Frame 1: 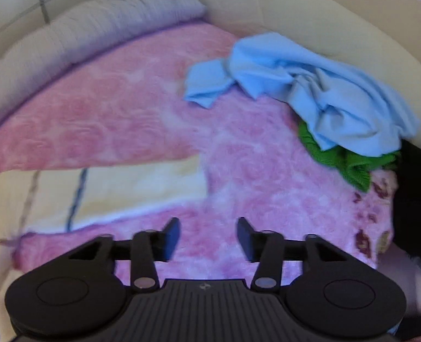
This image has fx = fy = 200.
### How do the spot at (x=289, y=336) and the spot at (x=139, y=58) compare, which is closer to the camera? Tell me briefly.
The spot at (x=289, y=336).

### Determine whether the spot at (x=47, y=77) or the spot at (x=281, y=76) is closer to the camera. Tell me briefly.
It's the spot at (x=281, y=76).

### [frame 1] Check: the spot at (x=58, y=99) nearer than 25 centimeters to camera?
No

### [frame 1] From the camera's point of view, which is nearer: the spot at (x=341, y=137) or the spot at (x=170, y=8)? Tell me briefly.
Looks like the spot at (x=341, y=137).

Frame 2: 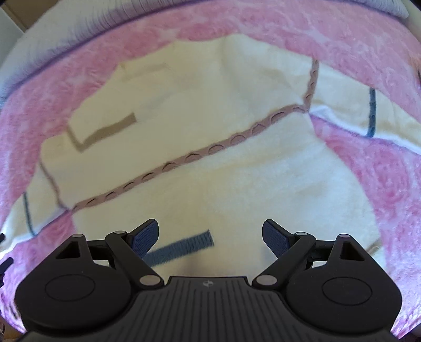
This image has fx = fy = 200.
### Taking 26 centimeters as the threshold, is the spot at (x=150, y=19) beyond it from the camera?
Yes

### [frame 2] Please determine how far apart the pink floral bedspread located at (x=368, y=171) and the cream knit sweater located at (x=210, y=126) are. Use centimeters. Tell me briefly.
It comes to 26.0 centimeters.

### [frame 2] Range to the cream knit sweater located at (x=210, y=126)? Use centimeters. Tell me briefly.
That's 27.5 centimeters.

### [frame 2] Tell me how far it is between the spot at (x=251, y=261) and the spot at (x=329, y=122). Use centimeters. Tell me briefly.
Roughly 24.5 centimeters.

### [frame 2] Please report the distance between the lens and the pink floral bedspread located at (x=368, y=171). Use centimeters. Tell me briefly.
Its depth is about 23.5 centimeters.

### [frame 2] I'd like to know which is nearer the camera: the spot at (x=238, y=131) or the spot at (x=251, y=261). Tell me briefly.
I'd say the spot at (x=251, y=261).

